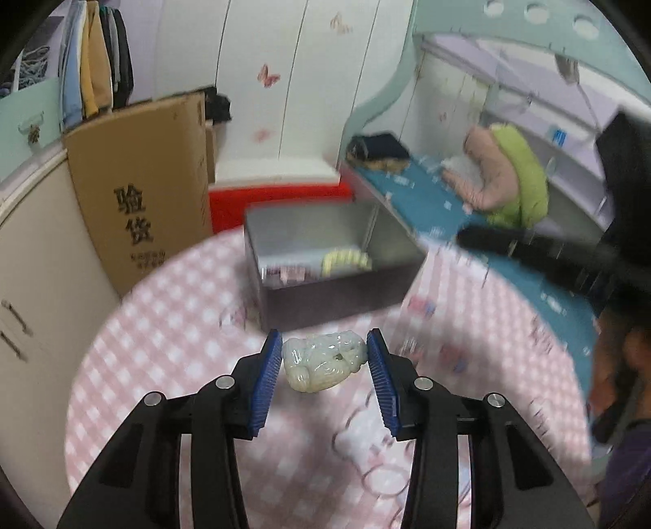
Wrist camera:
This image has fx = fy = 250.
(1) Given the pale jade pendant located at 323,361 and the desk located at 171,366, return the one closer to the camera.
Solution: Pretty sure it's the pale jade pendant.
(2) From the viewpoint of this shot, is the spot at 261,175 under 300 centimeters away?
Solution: yes
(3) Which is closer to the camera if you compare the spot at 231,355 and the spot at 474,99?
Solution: Going with the spot at 231,355.
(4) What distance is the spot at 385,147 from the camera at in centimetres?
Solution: Maybe 129.5 centimeters.
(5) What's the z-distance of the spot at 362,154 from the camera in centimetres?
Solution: The depth is 127.7 centimeters.
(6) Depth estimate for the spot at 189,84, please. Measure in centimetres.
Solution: Somewhere near 89.1 centimeters.
